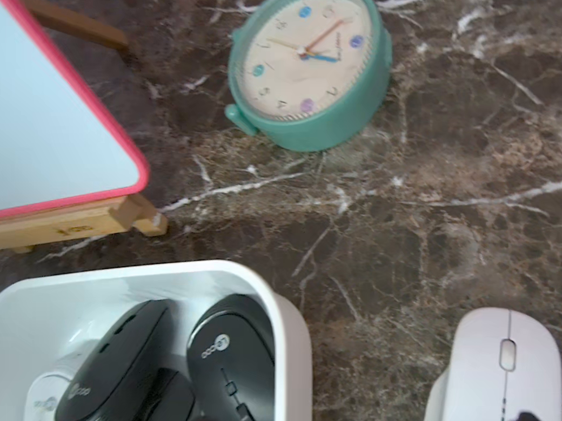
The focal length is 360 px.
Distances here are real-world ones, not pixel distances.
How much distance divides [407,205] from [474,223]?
0.047 metres

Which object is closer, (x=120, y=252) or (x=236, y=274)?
(x=236, y=274)

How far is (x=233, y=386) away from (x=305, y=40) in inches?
9.39

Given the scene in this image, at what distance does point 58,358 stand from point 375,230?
0.268 m

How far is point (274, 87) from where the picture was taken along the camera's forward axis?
291 mm

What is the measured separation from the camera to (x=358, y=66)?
25.4cm

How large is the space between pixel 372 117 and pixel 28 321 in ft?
0.961

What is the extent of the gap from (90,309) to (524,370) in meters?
0.315

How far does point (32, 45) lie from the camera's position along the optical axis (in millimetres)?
230

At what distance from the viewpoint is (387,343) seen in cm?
22.3

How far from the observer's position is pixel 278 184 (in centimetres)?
30.2

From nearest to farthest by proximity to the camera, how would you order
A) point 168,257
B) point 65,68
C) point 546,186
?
1. point 546,186
2. point 65,68
3. point 168,257

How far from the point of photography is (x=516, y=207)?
0.209 meters

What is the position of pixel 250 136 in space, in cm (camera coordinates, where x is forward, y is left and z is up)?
(33.0, 2.2, 5.9)

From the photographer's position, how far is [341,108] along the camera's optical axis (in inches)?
9.99

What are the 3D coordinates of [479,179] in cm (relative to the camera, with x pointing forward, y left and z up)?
(22.6, -13.4, 2.0)

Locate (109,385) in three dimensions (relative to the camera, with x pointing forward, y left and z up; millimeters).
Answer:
(249, 103, -103)

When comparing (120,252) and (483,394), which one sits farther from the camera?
(120,252)

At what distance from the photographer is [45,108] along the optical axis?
0.259 m

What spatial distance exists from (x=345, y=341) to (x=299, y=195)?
0.110 metres

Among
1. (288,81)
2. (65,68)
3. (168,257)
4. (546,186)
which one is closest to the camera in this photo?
(546,186)

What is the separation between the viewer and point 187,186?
0.346 metres

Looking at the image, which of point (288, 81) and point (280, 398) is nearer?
point (280, 398)
